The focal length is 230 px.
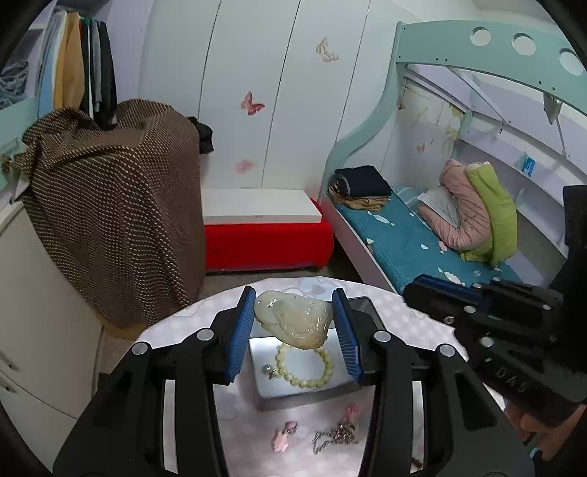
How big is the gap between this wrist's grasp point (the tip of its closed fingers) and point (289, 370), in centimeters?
14.7

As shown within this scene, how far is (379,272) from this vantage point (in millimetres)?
885

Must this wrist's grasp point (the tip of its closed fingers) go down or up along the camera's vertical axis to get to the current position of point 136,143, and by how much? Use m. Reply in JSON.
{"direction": "up", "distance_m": 0.244}

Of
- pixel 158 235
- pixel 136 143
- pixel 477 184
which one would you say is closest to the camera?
pixel 136 143

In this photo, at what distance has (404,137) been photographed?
1.330 metres

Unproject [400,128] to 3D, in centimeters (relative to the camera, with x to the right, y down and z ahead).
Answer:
(72.6, -73.3, 128.2)

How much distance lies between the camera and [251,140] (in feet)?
3.737

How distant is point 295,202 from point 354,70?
86.7cm

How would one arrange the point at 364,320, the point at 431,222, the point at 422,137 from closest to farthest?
the point at 364,320 → the point at 431,222 → the point at 422,137

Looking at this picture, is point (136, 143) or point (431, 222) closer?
point (136, 143)

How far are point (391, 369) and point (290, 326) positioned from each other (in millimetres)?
64

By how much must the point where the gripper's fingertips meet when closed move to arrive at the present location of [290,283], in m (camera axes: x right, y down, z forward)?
(-0.005, 0.037, 0.211)

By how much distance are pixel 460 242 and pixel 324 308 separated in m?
1.272

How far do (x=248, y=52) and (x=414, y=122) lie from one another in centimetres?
116.4

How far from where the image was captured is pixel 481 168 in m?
0.937

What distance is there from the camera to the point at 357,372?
0.066 metres

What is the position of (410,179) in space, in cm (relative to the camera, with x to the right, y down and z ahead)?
(91.0, -44.1, 155.3)

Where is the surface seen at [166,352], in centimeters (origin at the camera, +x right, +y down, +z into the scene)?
(-5.0, 4.6, 7.0)

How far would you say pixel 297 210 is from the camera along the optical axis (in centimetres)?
117.9

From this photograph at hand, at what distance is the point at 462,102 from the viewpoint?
116.6cm

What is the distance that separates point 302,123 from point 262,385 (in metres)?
1.231

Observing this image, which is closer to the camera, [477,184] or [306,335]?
[306,335]

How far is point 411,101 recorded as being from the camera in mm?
1166

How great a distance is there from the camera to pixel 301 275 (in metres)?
1.331

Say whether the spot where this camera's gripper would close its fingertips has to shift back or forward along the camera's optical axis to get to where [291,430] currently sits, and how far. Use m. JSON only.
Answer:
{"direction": "forward", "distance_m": 0.036}

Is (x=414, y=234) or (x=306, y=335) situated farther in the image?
(x=414, y=234)

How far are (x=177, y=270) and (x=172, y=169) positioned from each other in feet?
0.921
